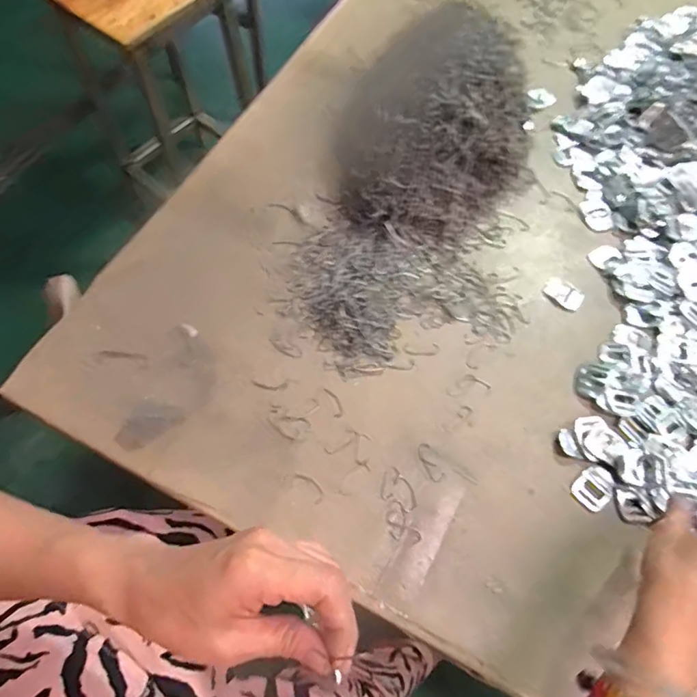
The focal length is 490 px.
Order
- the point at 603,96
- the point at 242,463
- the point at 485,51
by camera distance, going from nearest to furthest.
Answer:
the point at 242,463, the point at 485,51, the point at 603,96

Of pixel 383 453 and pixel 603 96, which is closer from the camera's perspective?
pixel 383 453

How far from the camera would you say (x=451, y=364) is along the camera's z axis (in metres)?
0.489

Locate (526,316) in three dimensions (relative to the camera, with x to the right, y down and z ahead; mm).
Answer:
(186, -34, 517)

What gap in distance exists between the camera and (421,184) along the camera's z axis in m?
0.525

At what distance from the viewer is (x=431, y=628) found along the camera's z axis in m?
0.389

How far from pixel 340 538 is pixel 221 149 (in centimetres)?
45.0

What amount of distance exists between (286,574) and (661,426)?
1.268ft

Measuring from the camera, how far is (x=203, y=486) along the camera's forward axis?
0.432 metres

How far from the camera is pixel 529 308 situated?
0.520 m

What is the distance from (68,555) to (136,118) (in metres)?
1.610

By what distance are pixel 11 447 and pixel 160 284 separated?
98.8 cm

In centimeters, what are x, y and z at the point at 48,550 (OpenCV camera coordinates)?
(-16.7, 11.2, 27.4)

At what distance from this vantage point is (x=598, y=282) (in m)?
0.541

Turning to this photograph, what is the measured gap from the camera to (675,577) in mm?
316

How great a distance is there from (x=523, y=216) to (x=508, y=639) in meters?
0.432

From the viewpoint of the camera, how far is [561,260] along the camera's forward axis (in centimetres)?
55.4

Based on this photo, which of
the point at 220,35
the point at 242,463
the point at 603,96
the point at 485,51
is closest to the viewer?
the point at 242,463

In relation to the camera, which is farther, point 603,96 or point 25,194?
point 25,194

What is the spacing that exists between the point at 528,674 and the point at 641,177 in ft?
1.761

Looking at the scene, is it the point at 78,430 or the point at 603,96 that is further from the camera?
the point at 603,96

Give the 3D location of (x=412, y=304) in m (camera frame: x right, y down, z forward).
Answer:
(0.066, -0.046, 0.511)

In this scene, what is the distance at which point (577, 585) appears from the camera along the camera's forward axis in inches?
16.34
